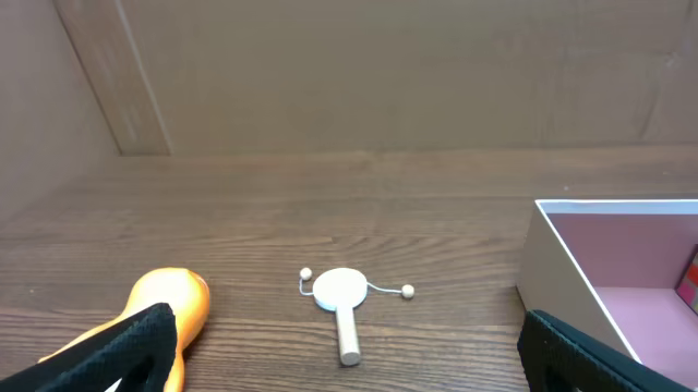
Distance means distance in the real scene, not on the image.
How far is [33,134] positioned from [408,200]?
56.1 cm

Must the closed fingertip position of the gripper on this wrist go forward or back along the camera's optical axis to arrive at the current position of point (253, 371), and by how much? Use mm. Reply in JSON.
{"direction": "forward", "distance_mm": 172}

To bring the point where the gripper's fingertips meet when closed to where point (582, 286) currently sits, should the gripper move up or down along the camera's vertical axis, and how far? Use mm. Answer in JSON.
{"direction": "down", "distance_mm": 20}

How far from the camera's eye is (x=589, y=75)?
1.629 feet

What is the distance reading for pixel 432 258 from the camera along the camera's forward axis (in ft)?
1.192

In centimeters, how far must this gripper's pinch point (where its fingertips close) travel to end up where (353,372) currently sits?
19.2

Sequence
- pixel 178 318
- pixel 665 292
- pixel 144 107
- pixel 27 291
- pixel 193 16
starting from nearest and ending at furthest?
pixel 178 318
pixel 665 292
pixel 27 291
pixel 193 16
pixel 144 107

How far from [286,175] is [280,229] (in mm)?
140

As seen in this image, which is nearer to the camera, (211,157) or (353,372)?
(353,372)

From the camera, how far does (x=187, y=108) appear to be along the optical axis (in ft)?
1.978

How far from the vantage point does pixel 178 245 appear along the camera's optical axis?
415 mm

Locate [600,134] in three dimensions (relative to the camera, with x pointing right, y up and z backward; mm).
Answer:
(384, 96, -538)

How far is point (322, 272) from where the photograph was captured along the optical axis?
0.357 meters

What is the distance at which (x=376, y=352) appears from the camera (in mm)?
275

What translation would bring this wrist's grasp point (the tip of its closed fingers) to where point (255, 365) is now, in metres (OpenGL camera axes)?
(-0.072, -0.096, -0.177)

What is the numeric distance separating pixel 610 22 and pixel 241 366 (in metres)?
0.588

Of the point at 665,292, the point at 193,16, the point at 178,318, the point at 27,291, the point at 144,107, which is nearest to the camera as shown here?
the point at 178,318

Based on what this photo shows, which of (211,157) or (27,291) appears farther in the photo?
(211,157)

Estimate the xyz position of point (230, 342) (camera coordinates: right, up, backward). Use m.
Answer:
(-0.099, -0.121, -0.293)

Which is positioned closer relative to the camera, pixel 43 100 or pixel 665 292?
pixel 665 292

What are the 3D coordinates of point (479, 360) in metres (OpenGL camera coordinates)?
(0.096, -0.122, -0.262)

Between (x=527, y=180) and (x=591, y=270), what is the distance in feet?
0.669

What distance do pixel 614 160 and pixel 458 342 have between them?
1.370 ft

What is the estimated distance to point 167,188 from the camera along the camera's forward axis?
1.777 feet

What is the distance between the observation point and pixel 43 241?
0.443 meters

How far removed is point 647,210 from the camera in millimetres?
269

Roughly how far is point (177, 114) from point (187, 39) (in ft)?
0.431
